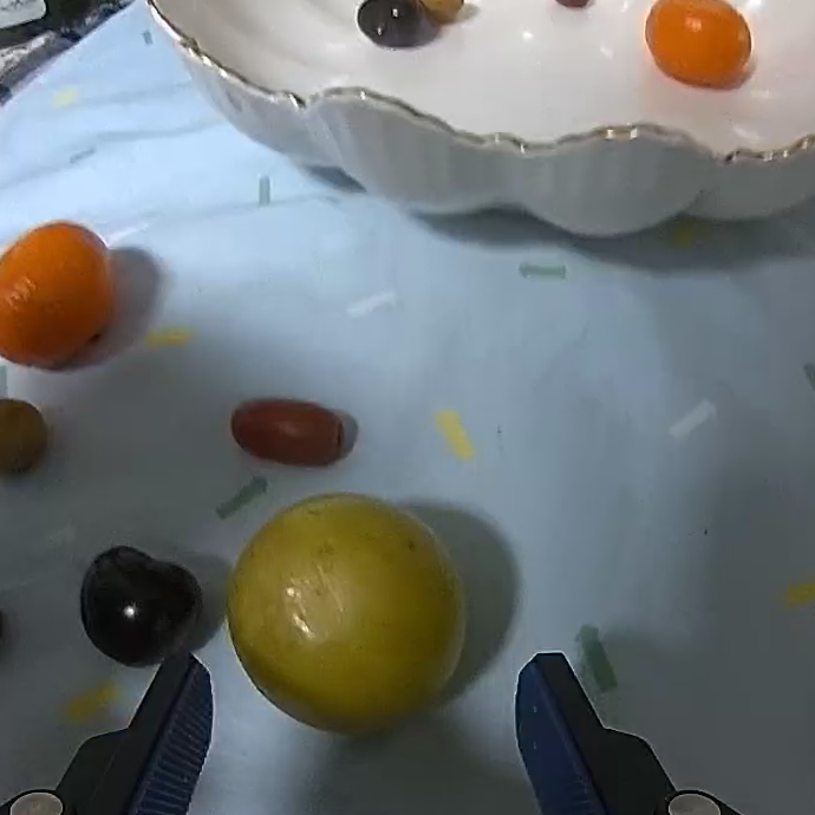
Is the big yellow fruit at x=343, y=589 under 2cm across? Reply YES or NO.
=> NO
To be centred horizontally in the shot, must the white scalloped bowl at x=533, y=104 move to the right or to the left?
=> left
Keeping the white scalloped bowl at x=533, y=104 where it is, which way must the big yellow fruit at x=343, y=589 be moved to reach it, right or left?
=> right
In the image, should the big yellow fruit at x=343, y=589 move up or down to reach the white scalloped bowl at x=533, y=104?
=> up
If the big yellow fruit at x=343, y=589 is the reference, is the white scalloped bowl at x=533, y=104 closer to the camera or farther away?
=> farther
